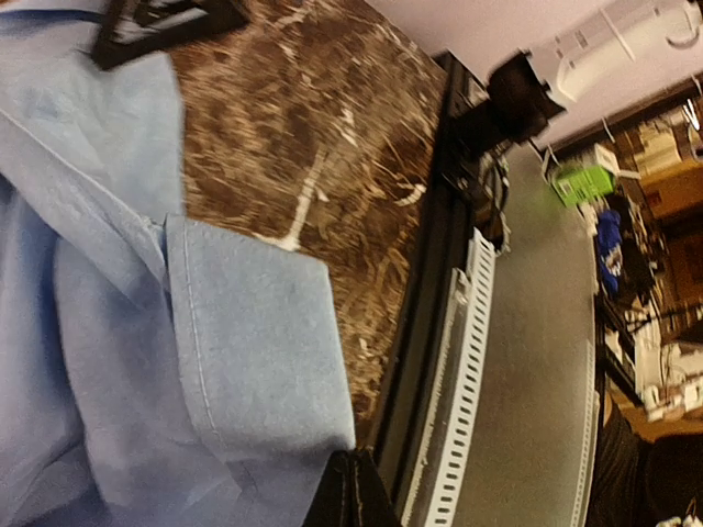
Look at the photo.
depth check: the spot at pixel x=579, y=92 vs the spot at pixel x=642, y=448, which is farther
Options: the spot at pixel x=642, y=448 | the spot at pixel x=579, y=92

the spot at pixel x=642, y=448

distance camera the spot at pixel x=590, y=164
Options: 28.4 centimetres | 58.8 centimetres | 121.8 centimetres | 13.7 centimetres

58.8 centimetres

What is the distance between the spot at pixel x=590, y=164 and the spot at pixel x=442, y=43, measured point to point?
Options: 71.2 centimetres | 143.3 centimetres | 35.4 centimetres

35.4 centimetres

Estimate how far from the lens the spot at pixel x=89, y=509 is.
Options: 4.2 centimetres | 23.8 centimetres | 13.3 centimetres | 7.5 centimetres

13.3 centimetres

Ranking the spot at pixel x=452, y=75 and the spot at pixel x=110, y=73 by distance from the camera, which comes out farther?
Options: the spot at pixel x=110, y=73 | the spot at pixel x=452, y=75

the spot at pixel x=452, y=75

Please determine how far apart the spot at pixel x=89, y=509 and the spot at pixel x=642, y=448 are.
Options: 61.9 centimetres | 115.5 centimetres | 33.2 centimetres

115.5 centimetres

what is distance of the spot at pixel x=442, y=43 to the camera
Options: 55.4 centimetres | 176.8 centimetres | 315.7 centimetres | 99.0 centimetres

55.4 centimetres

